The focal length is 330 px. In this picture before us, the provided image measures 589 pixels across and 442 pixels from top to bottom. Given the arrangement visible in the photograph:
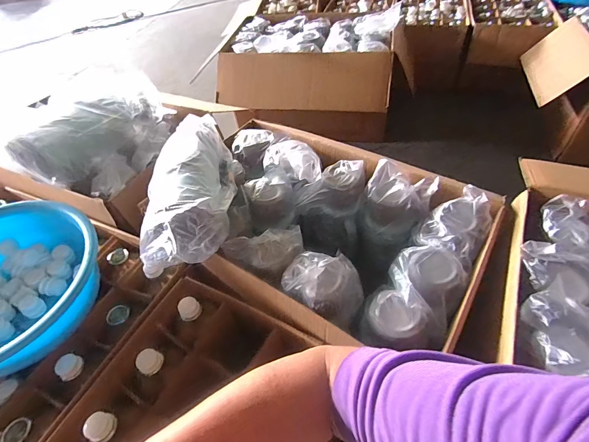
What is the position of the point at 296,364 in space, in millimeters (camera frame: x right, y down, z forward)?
(2, 120, 279)

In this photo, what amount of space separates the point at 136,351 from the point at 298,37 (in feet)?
4.49

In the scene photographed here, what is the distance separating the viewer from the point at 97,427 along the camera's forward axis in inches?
21.74

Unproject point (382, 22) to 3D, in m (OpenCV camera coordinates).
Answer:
(0.364, -0.822, 1.380)

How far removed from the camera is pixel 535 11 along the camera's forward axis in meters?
1.56

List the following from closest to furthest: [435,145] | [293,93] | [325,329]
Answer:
[325,329] → [293,93] → [435,145]

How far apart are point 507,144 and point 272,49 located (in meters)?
1.20

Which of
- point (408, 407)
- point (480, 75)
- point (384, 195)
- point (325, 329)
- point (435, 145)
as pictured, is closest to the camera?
point (408, 407)

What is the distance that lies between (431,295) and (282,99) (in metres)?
1.04

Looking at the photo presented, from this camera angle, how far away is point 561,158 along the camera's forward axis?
139.0cm

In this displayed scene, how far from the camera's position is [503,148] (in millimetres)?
1643

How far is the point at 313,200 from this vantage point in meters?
0.84

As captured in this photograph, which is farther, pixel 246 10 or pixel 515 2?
pixel 246 10

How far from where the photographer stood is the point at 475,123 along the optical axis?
5.731 feet

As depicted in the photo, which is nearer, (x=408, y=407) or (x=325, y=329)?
(x=408, y=407)

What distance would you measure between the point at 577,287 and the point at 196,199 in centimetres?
69.7

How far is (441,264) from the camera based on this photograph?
636 millimetres

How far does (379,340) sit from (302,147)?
0.49 meters

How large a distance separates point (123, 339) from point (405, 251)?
1.921 feet

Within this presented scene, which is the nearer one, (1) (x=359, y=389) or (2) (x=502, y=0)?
(1) (x=359, y=389)

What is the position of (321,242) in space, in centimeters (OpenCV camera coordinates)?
(7.6, 6.0, 93.9)

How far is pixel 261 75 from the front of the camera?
135.6 cm

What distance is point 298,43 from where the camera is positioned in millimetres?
1386
